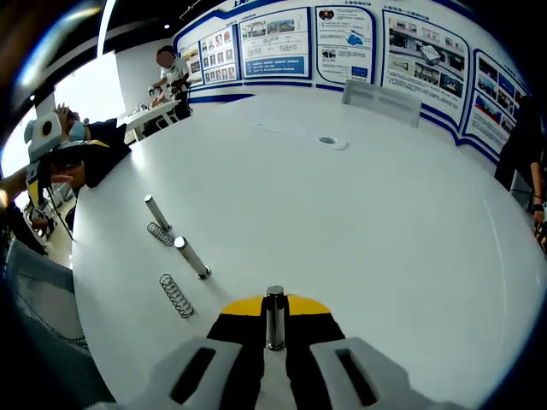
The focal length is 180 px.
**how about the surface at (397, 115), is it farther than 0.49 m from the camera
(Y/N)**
Y.

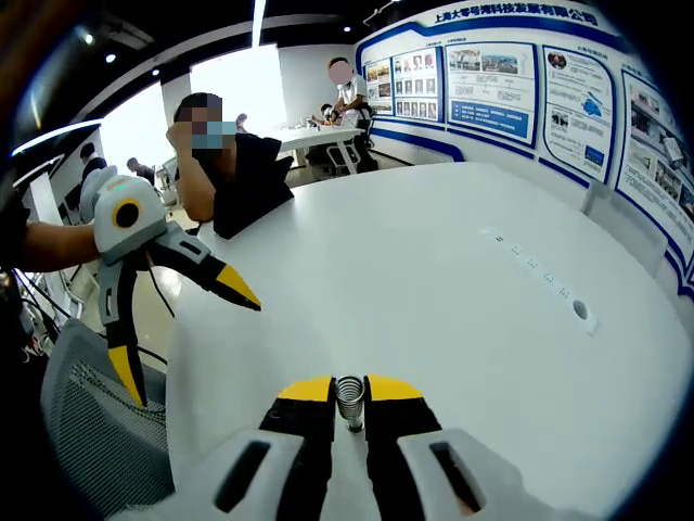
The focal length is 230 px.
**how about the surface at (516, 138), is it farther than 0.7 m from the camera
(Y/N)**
Y.

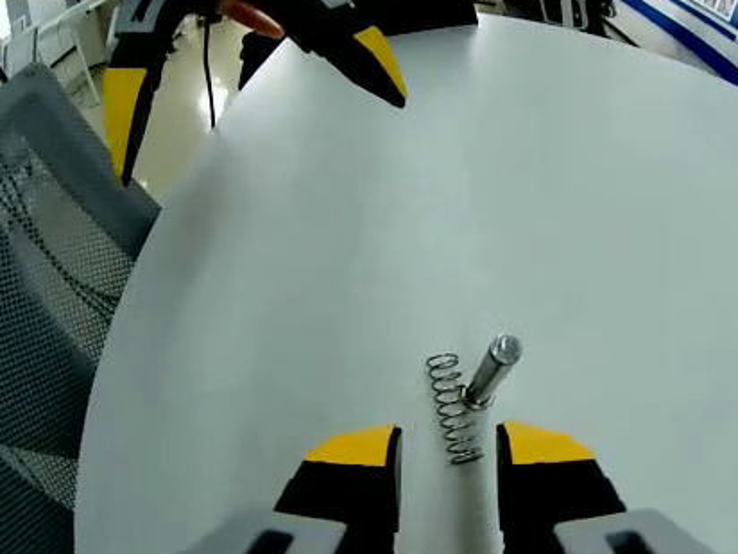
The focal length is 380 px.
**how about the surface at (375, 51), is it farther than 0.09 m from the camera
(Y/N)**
Y.

